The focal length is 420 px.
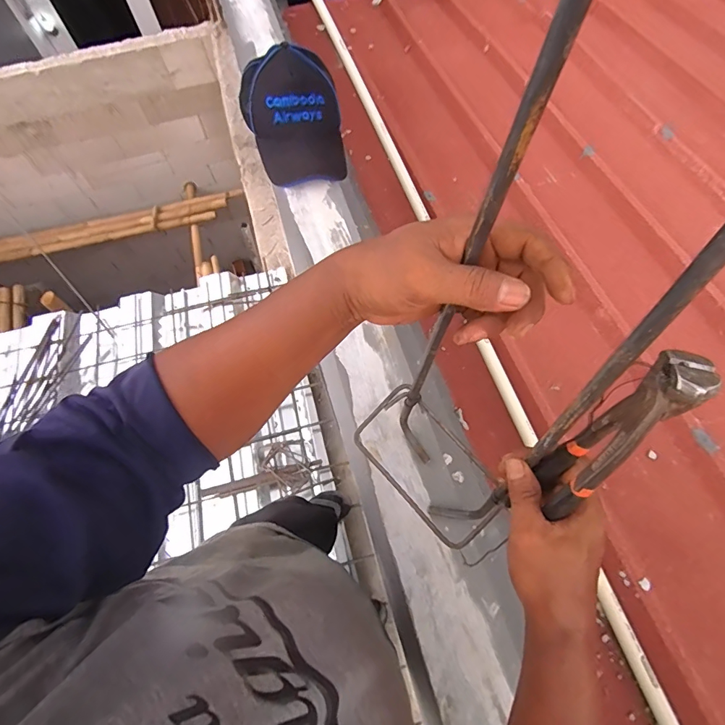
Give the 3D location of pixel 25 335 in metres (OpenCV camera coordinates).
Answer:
(-1.470, -0.118, 1.843)

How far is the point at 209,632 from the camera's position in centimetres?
22.8

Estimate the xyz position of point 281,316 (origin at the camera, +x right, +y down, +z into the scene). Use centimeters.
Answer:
(-5.2, -3.0, 27.3)

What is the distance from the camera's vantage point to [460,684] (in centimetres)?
41.7

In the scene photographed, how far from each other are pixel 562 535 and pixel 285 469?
4.147 ft

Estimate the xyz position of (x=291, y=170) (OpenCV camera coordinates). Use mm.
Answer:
(-122, -331, 728)

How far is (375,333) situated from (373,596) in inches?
42.24

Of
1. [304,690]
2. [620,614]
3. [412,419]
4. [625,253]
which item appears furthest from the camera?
[625,253]

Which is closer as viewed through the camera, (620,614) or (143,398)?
(143,398)

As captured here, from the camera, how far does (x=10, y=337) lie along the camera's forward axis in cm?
184.7

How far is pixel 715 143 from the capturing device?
1.24m

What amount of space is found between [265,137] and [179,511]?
131.8 centimetres

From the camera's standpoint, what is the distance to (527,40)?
5.008 feet

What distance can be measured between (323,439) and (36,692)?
4.510ft

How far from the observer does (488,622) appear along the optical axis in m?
0.44

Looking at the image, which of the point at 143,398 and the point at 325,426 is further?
the point at 325,426

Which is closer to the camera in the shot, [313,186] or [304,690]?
[304,690]

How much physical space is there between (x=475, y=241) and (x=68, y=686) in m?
0.27

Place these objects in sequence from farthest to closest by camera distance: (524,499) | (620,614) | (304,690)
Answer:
1. (620,614)
2. (524,499)
3. (304,690)

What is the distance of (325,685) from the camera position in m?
0.26

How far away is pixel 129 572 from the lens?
0.25 metres

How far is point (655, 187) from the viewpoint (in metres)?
1.18

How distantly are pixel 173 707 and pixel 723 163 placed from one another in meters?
1.63
